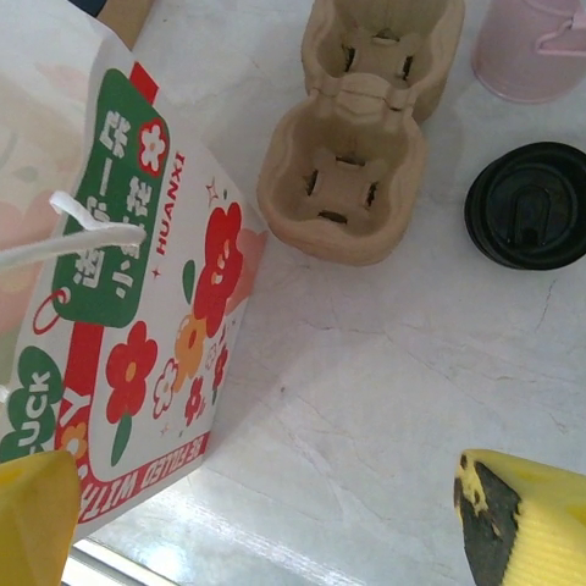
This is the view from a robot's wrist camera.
<question>Suppose the brown moulded-pulp cup carrier seen at (x=346, y=158) stays put and the black lid seen at (x=538, y=204) gets nudged away from it. Seen from the camera, does the black lid seen at (x=538, y=204) slide left or right?</question>
<answer>right</answer>
<question>Name the side of the brown moulded-pulp cup carrier seen at (x=346, y=158) where the black lid seen at (x=538, y=204) isn't, right or left.</question>
<answer>left</answer>
